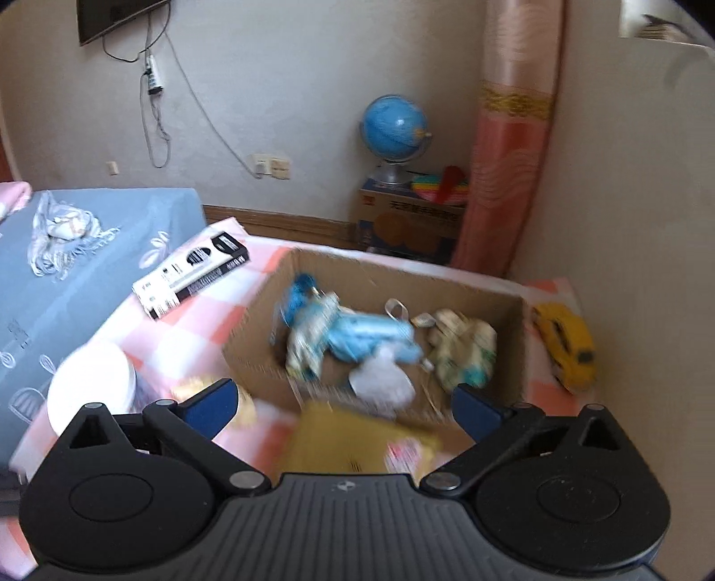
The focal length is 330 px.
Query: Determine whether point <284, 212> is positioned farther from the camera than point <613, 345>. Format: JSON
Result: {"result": true}
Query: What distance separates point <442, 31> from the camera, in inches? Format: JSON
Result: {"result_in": 28.9}
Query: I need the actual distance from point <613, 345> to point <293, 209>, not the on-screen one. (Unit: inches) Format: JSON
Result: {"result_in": 51.8}
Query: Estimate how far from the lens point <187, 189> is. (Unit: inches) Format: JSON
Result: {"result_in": 30.8}
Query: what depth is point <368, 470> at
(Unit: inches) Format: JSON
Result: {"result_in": 7.2}
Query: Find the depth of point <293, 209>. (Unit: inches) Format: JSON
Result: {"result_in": 54.7}
